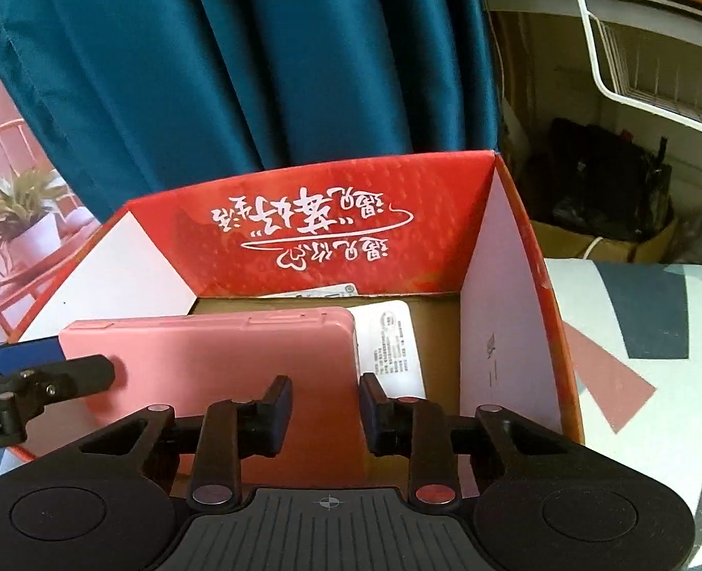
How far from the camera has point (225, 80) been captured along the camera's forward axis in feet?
0.897

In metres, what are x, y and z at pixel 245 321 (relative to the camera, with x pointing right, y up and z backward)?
(-0.040, -0.014, -0.142)

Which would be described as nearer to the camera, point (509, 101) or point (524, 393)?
point (524, 393)

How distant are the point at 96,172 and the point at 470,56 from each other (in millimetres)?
405

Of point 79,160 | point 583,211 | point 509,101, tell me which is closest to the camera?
point 79,160

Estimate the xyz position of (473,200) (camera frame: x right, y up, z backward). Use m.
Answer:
(0.077, 0.053, -0.227)

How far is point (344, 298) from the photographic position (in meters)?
0.299

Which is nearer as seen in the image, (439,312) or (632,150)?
(439,312)

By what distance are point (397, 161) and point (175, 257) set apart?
0.208 metres

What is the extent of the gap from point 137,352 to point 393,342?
0.158 meters

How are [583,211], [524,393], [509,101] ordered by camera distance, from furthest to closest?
[509,101]
[583,211]
[524,393]

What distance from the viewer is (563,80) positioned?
607mm

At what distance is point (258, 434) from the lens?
0.089m

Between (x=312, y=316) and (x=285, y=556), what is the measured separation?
0.102 meters

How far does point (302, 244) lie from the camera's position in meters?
0.273

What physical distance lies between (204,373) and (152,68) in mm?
258

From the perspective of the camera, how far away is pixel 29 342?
0.159 metres

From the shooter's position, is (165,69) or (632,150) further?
(632,150)

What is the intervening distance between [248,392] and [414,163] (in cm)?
15.9

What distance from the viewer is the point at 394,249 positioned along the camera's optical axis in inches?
10.29

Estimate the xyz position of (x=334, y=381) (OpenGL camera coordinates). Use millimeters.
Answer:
(-6, -37, -144)

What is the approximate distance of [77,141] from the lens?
30.9 centimetres

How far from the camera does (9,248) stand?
59.0 centimetres
